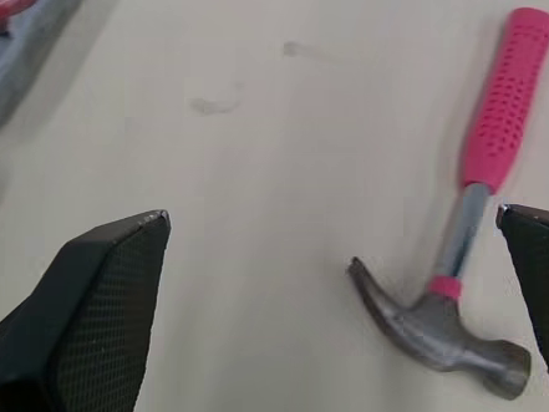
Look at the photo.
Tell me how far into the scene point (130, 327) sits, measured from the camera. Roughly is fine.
8 cm

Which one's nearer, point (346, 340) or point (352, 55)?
Point (346, 340)

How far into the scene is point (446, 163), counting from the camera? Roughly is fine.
22 cm

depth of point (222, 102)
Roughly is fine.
23 cm

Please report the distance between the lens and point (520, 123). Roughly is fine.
21 cm

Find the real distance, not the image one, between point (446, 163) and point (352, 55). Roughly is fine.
7 cm

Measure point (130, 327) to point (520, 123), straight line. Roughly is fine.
19 cm

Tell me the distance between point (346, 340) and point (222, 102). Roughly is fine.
12 cm

